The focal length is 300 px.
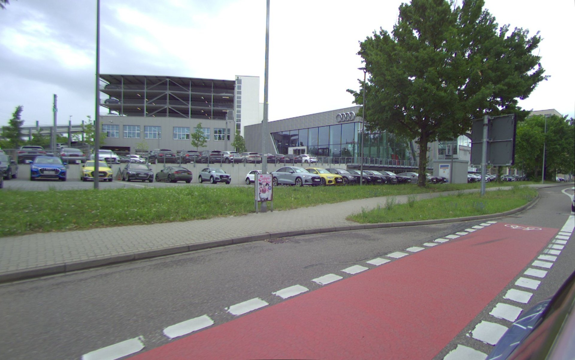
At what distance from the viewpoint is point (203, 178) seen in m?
28.7

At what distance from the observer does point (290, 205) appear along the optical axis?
1113 cm

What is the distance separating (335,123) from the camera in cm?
5161

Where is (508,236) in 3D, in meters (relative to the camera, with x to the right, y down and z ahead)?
(5.58, 1.44, 7.39)

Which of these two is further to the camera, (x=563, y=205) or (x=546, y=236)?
(x=563, y=205)

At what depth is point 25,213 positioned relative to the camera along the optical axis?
676cm

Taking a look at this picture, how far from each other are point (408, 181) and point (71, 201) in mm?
26273

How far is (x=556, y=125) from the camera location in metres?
47.7

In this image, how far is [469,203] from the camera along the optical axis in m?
13.8

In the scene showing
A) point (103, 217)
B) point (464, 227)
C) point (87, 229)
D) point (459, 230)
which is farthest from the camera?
point (464, 227)

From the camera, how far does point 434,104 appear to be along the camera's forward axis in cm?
1802

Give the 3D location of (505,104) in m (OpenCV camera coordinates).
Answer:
(16.10, -5.03, 21.56)

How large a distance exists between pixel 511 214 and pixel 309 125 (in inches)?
1823

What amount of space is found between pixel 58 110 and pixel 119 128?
43.0 m

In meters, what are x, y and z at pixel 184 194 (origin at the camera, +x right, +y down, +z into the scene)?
(-3.34, 0.59, 10.02)

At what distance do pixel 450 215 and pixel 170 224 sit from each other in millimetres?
9037

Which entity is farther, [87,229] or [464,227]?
[464,227]

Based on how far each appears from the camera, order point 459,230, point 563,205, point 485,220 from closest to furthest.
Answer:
point 459,230 < point 485,220 < point 563,205

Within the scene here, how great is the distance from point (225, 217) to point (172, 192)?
2679 millimetres

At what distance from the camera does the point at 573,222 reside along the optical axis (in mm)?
9681

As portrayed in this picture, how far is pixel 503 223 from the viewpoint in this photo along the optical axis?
934cm

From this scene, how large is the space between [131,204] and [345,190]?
12267mm

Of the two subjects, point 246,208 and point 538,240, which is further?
point 246,208
